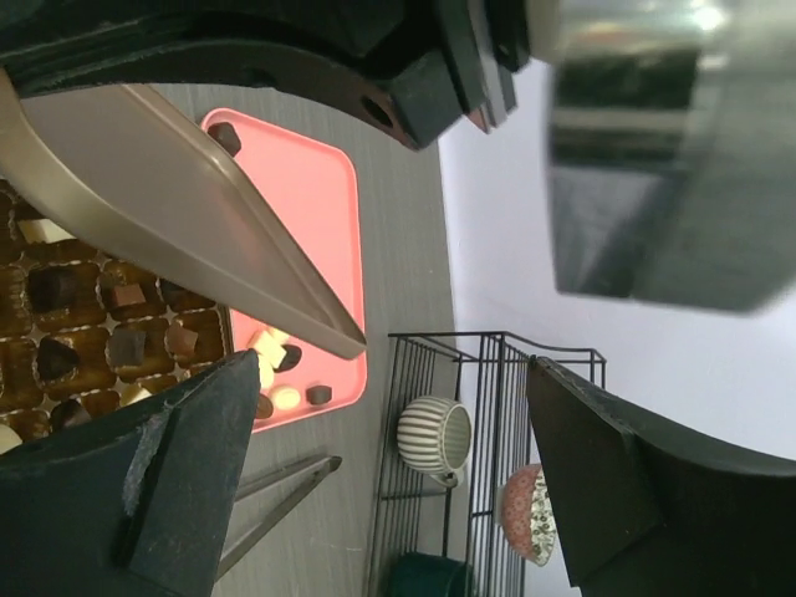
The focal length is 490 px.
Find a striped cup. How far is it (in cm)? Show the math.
Location: (435, 429)
Edge pixels: (426, 472), (442, 398)
Span in pixels = √((442 − 426)² + (472 − 398)²) = 76 px
Physical span ≈ 9.5 cm
Depth = focal length × physical span / span in pixels = 490 × 9.5 / 76 = 61.2 cm
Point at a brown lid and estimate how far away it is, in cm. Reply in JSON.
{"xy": [108, 161], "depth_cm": 16.2}
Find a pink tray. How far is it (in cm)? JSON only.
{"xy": [305, 177], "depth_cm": 54.9}
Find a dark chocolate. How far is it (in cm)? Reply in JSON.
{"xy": [51, 285], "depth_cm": 30.8}
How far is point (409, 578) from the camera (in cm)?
60.0
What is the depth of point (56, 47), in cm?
10.4
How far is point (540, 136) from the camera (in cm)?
77.4
